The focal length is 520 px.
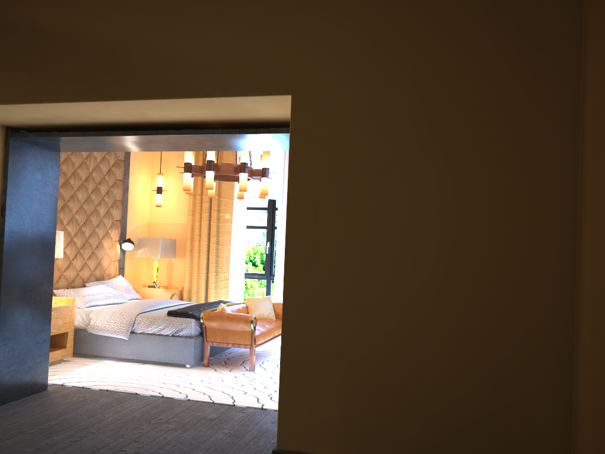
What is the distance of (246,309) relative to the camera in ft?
22.4

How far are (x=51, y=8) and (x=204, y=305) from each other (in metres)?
3.80

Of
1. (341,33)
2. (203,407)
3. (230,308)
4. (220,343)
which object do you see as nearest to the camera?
(341,33)

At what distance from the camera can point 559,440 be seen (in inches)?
102

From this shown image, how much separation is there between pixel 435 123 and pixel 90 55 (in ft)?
7.20

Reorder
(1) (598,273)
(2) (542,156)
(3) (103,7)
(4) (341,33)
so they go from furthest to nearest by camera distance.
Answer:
(3) (103,7) → (4) (341,33) → (2) (542,156) → (1) (598,273)

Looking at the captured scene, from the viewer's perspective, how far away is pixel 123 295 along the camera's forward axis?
7087 millimetres

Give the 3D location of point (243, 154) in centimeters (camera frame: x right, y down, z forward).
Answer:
(-65, -92, 575)

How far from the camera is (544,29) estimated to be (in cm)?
268

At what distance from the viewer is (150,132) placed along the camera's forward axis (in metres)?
3.82

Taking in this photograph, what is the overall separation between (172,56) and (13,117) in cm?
147

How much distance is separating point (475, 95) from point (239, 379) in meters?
3.63

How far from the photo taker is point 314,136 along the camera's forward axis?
9.69 ft

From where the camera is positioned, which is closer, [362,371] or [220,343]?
[362,371]

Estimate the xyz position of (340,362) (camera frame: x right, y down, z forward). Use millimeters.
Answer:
(206, 679, 2871)

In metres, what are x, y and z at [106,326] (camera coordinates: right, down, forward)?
(-2.17, 0.98, 5.78)

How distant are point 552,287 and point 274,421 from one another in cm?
234

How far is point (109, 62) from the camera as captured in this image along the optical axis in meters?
3.29

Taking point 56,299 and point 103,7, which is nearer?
point 103,7

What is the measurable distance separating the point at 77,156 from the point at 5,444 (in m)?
4.15

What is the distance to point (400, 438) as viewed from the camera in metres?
2.78

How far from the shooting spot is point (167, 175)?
849 cm
